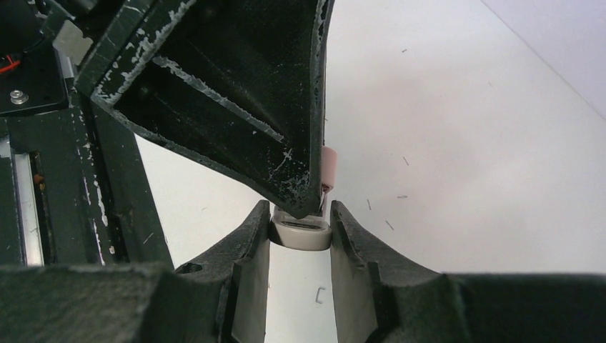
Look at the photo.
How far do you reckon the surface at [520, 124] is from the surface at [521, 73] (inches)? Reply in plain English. As the crow flies, the surface at [520, 124] to the surface at [521, 73] is 5.2 in.
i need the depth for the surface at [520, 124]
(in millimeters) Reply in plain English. The surface at [520, 124] is at a depth of 463 mm.
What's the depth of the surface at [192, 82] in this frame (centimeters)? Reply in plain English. Along the camera's viewing axis, the surface at [192, 82] is 8.5 cm out.
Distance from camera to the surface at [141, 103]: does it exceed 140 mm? no
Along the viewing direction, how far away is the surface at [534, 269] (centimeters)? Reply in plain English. The surface at [534, 269] sits 34.2 cm from the camera.
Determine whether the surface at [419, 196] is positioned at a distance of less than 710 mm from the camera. yes
